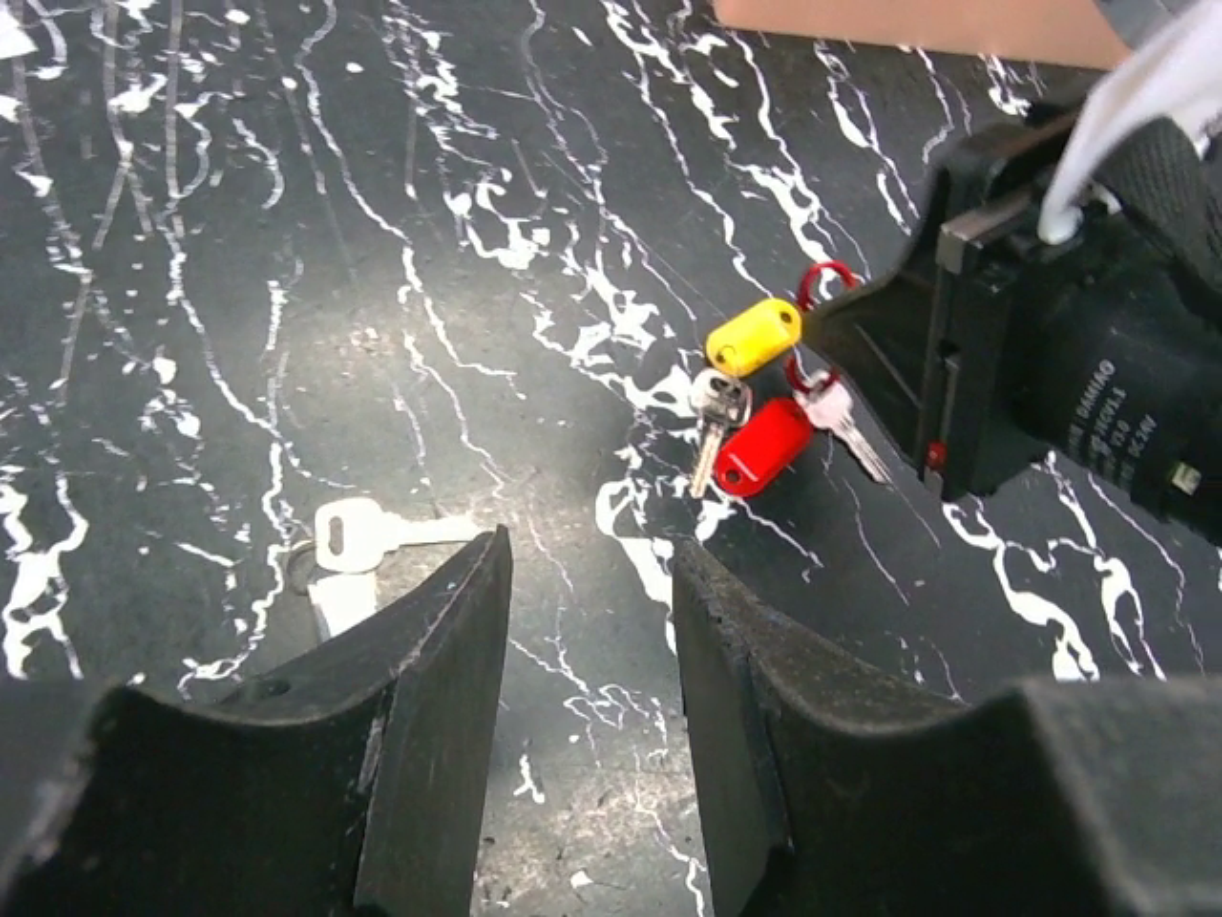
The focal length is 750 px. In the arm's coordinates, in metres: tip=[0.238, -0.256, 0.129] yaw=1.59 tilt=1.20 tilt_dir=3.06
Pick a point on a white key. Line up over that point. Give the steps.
White key: at (358, 533)
Going straight down, the gripper lands at: (508, 622)
Error right in the image ≈ -0.051 m
Error up in the image ≈ 0.027 m
Image right, in the arm's axes = (cos(yaw), sin(yaw)) = (cos(1.59), sin(1.59)) = (-0.019, 1.000)
Image up, in the arm's axes = (-sin(yaw), cos(yaw)) = (-1.000, -0.019)
Move = error right × image right + error up × image up = -0.051 × (-0.019, 1.000) + 0.027 × (-1.000, -0.019) = (-0.026, -0.052) m
Goal = tip + move = (0.238, -0.256) + (-0.026, -0.052) = (0.212, -0.308) m
Length of the move = √((-0.026)² + (-0.052)²) = 0.058 m
Already lined up (within 0.02 m)? 0.058 ≥ 0.02, so no
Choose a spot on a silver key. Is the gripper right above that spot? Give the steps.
Silver key: at (829, 405)
Going straight down, the gripper lands at: (508, 622)
Error right in the image ≈ 0.122 m
Error up in the image ≈ 0.086 m
Image right, in the arm's axes = (cos(yaw), sin(yaw)) = (cos(1.59), sin(1.59)) = (-0.019, 1.000)
Image up, in the arm's axes = (-sin(yaw), cos(yaw)) = (-1.000, -0.019)
Move = error right × image right + error up × image up = 0.122 × (-0.019, 1.000) + 0.086 × (-1.000, -0.019) = (-0.088, 0.120) m
Goal = tip + move = (0.238, -0.256) + (-0.088, 0.120) = (0.150, -0.136) m
Length of the move = √((-0.088)² + 0.120²) = 0.149 m
Lined up (within 0.02 m)? 0.149 ≥ 0.02, so no
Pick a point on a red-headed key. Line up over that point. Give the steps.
Red-headed key: at (774, 438)
Going straight down, the gripper lands at: (508, 622)
Error right in the image ≈ 0.097 m
Error up in the image ≈ 0.070 m
Image right, in the arm's axes = (cos(yaw), sin(yaw)) = (cos(1.59), sin(1.59)) = (-0.019, 1.000)
Image up, in the arm's axes = (-sin(yaw), cos(yaw)) = (-1.000, -0.019)
Move = error right × image right + error up × image up = 0.097 × (-0.019, 1.000) + 0.070 × (-1.000, -0.019) = (-0.072, 0.096) m
Goal = tip + move = (0.238, -0.256) + (-0.072, 0.096) = (0.166, -0.160) m
Length of the move = √((-0.072)² + 0.096²) = 0.120 m
Already lined up (within 0.02 m)? 0.120 ≥ 0.02, so no
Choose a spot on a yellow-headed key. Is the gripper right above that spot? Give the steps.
Yellow-headed key: at (757, 335)
Going straight down, the gripper lands at: (508, 622)
Error right in the image ≈ 0.094 m
Error up in the image ≈ 0.115 m
Image right, in the arm's axes = (cos(yaw), sin(yaw)) = (cos(1.59), sin(1.59)) = (-0.019, 1.000)
Image up, in the arm's axes = (-sin(yaw), cos(yaw)) = (-1.000, -0.019)
Move = error right × image right + error up × image up = 0.094 × (-0.019, 1.000) + 0.115 × (-1.000, -0.019) = (-0.117, 0.092) m
Goal = tip + move = (0.238, -0.256) + (-0.117, 0.092) = (0.121, -0.164) m
Length of the move = √((-0.117)² + 0.092²) = 0.149 m
Lined up (within 0.02 m)? 0.149 ≥ 0.02, so no
